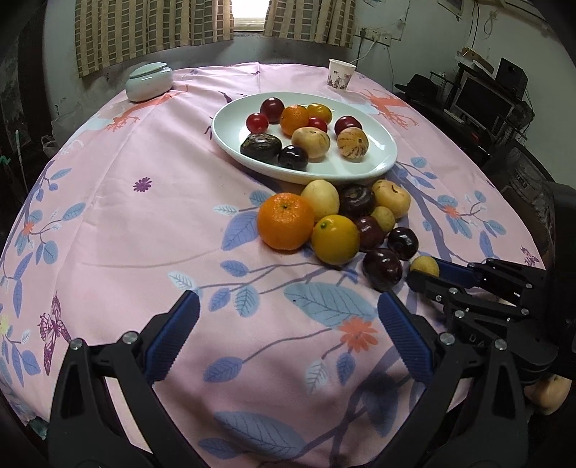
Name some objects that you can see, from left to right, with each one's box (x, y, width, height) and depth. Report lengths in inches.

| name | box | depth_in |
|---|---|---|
| white ceramic jar | [126, 62, 48, 40] | 14.8 |
| white oval plate | [212, 92, 185, 92] | 10.9 |
| red cherry tomato | [246, 113, 23, 21] | 10.7 |
| red cherry tomato | [260, 98, 25, 26] | 11.7 |
| pale yellow fruit | [291, 127, 39, 33] | 9.4 |
| pale yellow fruit | [301, 180, 39, 42] | 7.4 |
| red cherry tomato | [308, 117, 20, 15] | 11.1 |
| white paper cup | [327, 59, 29, 31] | 17.7 |
| red cherry tomato | [334, 116, 29, 20] | 11.0 |
| pale yellow fruit | [371, 206, 25, 28] | 7.6 |
| pale yellow fruit | [372, 179, 39, 40] | 8.2 |

